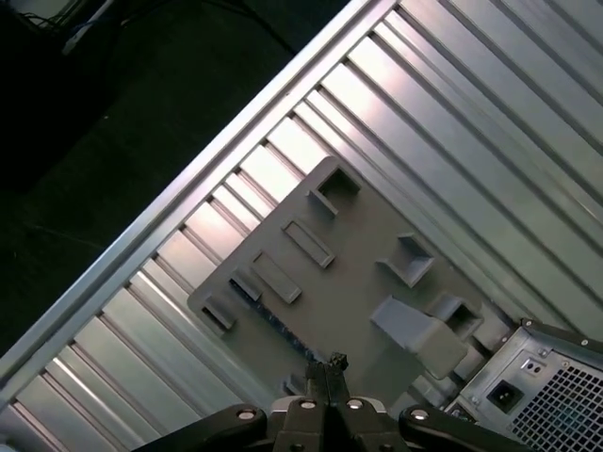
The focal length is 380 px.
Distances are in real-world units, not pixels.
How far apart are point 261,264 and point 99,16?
1030 mm

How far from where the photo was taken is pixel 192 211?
0.378 metres

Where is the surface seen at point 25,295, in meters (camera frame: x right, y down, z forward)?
(-0.861, 0.202, 1.158)

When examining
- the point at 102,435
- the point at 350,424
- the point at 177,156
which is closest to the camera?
the point at 350,424

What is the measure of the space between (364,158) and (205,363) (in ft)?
0.849

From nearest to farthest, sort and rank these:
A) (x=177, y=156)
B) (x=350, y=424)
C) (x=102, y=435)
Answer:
(x=350, y=424), (x=102, y=435), (x=177, y=156)

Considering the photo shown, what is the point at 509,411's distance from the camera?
12.53 inches

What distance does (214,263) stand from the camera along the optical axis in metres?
0.374

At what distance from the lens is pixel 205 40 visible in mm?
1215

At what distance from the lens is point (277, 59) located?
3.979 feet

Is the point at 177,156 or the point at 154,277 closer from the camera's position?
the point at 154,277

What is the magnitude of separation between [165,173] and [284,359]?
3.173ft

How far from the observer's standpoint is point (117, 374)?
0.367 m

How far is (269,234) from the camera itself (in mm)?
368

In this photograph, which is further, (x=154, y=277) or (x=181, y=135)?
(x=181, y=135)

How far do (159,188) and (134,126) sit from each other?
220 millimetres

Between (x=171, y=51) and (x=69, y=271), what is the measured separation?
0.779 metres

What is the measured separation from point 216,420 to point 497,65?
0.426 metres

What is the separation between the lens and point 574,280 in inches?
14.86

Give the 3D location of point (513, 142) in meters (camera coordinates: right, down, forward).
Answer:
(0.219, -0.091, 0.382)

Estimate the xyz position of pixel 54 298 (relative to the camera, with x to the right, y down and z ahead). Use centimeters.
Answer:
(-77.2, 21.0, 115.9)

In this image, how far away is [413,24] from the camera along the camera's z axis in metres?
0.391
